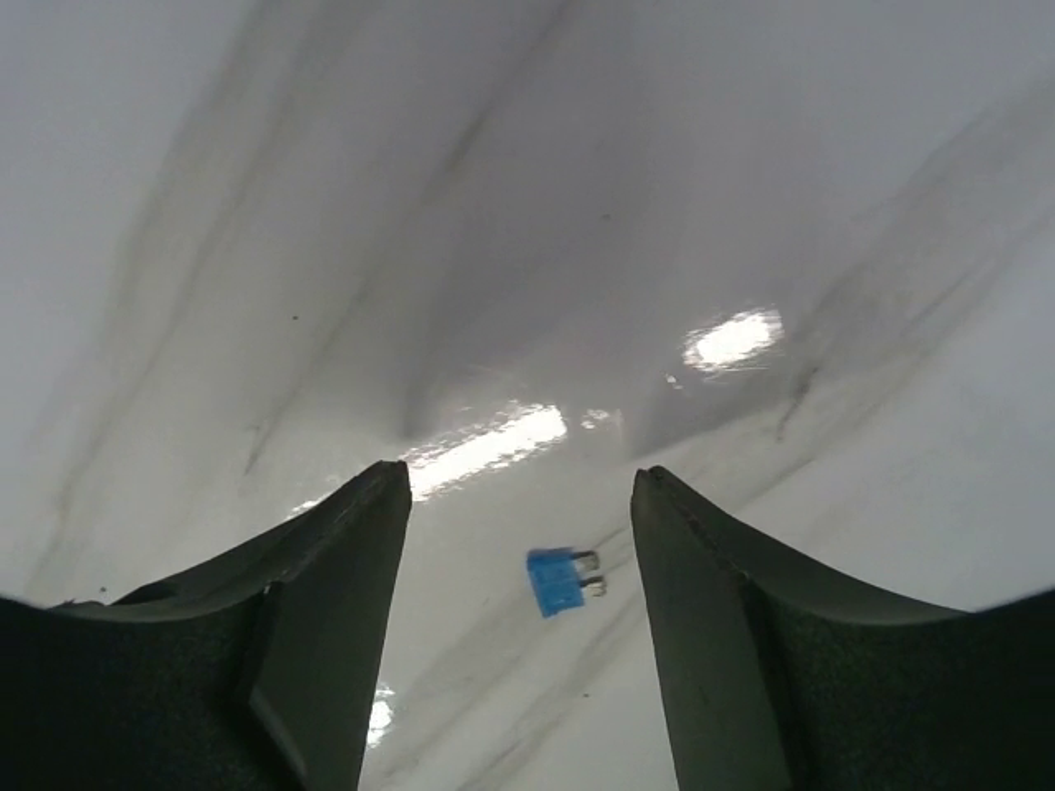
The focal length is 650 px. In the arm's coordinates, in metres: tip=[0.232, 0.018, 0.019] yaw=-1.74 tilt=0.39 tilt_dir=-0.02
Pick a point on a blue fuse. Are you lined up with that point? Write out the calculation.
Blue fuse: at (554, 569)
Going straight down, the gripper lands at: (512, 449)
Error right in the picture ~ 0.011 m
Error up in the picture ~ -0.039 m
Picture right, in the arm's axes = (cos(yaw), sin(yaw)) = (cos(-1.74), sin(-1.74)) = (-0.168, -0.986)
Picture up, in the arm's axes = (-sin(yaw), cos(yaw)) = (0.986, -0.168)
Move = error right * picture right + error up * picture up = 0.011 * (-0.168, -0.986) + (-0.039) * (0.986, -0.168) = (-0.040, -0.004) m
Target = tip + move = (0.232, 0.018) + (-0.040, -0.004) = (0.192, 0.014) m
Distance to move = sqrt((-0.040)**2 + (-0.004)**2) = 0.040 m
Lined up (within 0.02 m)? 0.040 >= 0.02, so no
